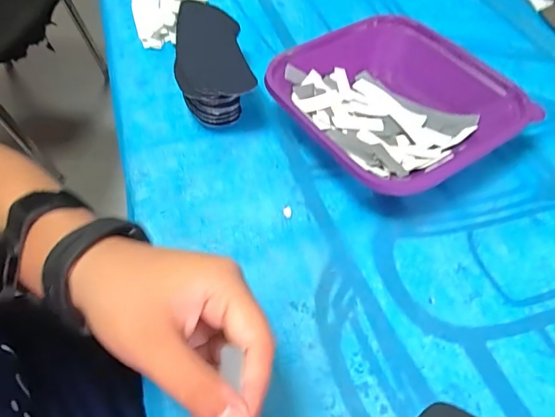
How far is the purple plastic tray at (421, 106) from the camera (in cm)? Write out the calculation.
Opposite edges: (264, 76), (542, 117)
Real size ≈ 25.4 cm
Size in the image = √((542 - 264)² + (117 - 76)²) = 281 px
Focal length ≈ 420 px
Distance = focal length · real size / size in the image = 420 · 25.4 / 281 = 38.0 cm
